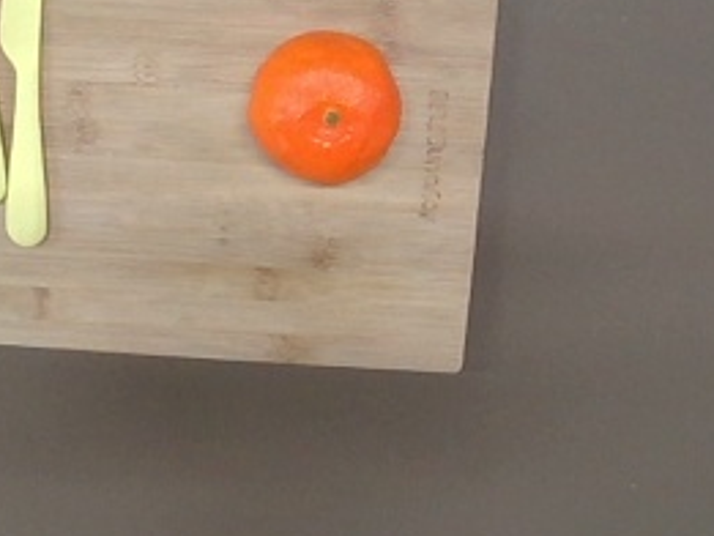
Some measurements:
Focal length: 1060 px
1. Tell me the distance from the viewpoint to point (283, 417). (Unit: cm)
60.3 centimeters
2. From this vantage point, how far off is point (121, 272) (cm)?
56.6 centimeters
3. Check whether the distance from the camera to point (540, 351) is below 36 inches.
yes
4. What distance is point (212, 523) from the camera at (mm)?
618 millimeters
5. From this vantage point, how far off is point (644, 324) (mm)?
603 millimeters
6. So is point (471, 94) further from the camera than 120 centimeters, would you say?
no
